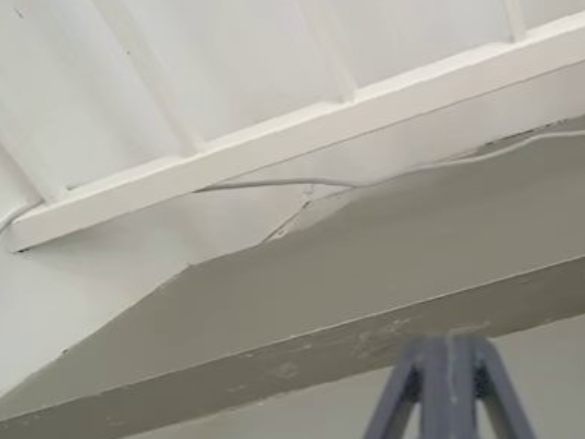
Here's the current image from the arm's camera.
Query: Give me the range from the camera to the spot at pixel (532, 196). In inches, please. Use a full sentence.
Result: The spot at pixel (532, 196) appears at a camera distance of 34.6 inches.
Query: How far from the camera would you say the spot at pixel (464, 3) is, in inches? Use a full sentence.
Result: The estimated depth of the spot at pixel (464, 3) from the camera is 40.3 inches.
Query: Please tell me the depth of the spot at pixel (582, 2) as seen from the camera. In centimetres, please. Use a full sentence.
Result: The range from the camera to the spot at pixel (582, 2) is 98.9 centimetres.
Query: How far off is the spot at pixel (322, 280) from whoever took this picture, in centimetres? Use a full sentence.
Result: The estimated depth of the spot at pixel (322, 280) from the camera is 93.5 centimetres.
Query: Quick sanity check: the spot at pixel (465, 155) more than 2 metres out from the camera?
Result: Nope.
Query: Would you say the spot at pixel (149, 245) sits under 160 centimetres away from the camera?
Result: Yep.
